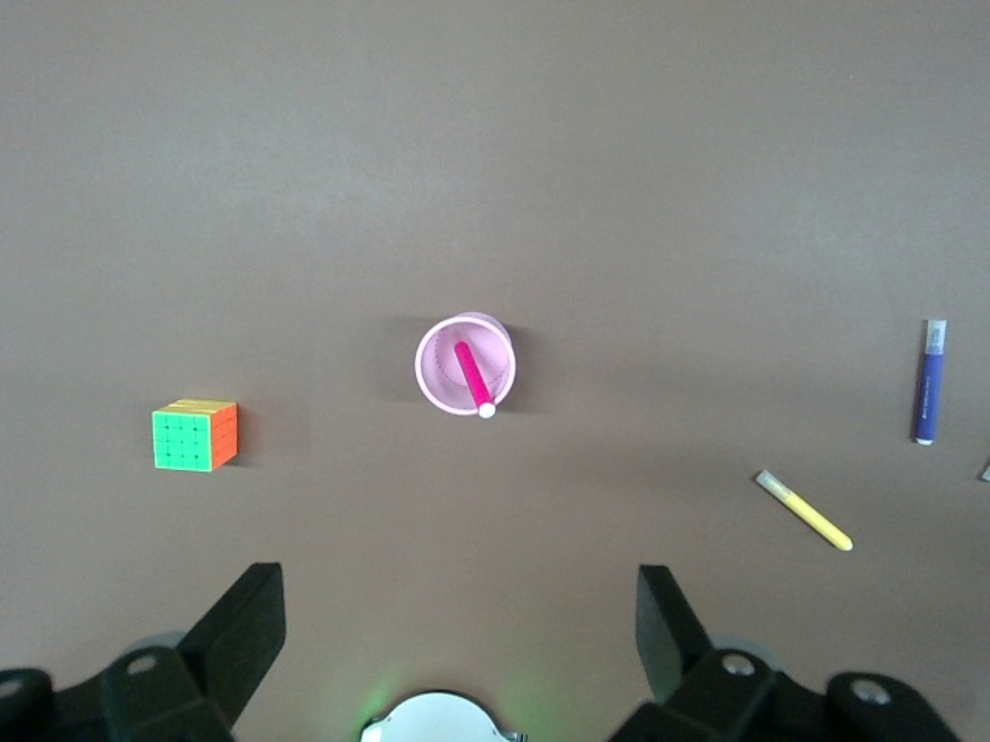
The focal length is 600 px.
tcp to the pink marker along the approach axis, how far
(in inches)
14.9 inches
Measure the gap from the fingertips to the pink cup. (in inches)
17.6 inches
